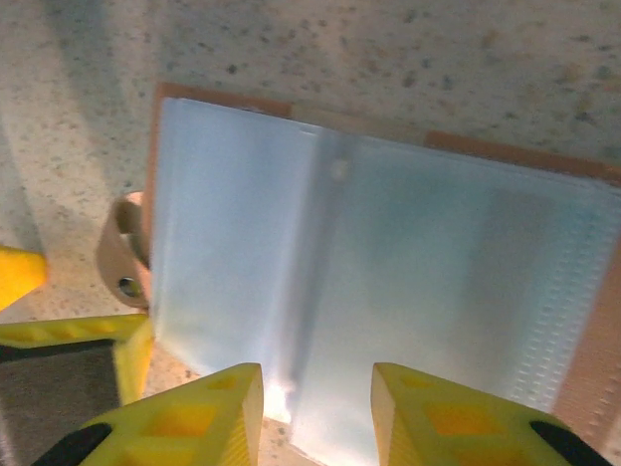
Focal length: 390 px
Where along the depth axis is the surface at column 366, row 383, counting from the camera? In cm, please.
11.1 cm
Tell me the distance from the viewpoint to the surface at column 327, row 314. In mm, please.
114 mm
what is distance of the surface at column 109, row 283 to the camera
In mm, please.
162 mm
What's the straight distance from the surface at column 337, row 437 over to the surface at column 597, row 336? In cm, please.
7.5 cm
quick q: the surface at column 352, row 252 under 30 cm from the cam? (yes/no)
yes
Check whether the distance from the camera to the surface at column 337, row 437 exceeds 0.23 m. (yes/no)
no
